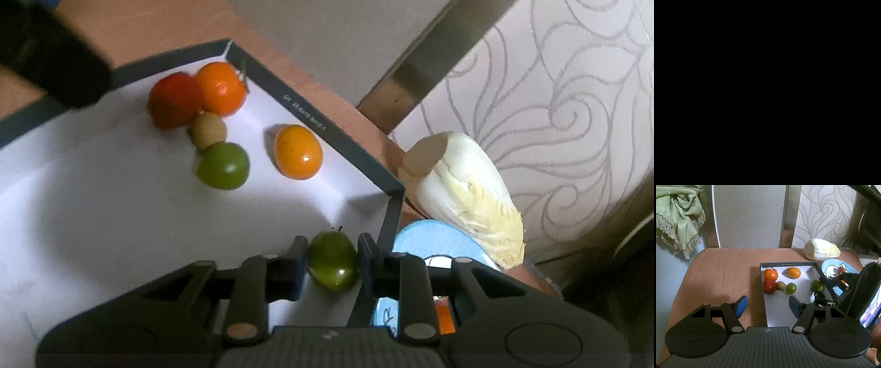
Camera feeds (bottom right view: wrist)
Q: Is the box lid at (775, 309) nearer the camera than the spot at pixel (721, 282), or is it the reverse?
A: the box lid at (775, 309)
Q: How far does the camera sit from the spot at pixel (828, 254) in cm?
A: approx. 34.4 cm
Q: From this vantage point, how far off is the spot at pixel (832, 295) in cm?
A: approx. 22.1 cm
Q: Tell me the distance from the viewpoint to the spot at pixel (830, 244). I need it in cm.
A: approx. 34.3 cm
